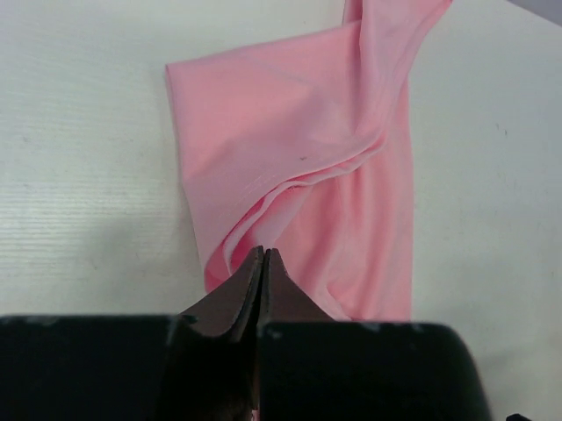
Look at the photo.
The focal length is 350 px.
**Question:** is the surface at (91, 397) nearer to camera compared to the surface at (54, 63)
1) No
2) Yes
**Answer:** 2

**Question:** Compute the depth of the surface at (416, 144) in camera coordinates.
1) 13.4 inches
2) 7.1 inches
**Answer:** 1

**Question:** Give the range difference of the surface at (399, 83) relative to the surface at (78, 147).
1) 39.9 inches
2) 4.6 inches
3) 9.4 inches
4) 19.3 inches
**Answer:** 2

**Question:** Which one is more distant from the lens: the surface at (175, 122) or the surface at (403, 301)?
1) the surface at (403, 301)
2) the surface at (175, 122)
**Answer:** 1

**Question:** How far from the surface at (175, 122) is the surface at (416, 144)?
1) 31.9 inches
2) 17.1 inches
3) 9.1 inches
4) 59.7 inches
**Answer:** 3

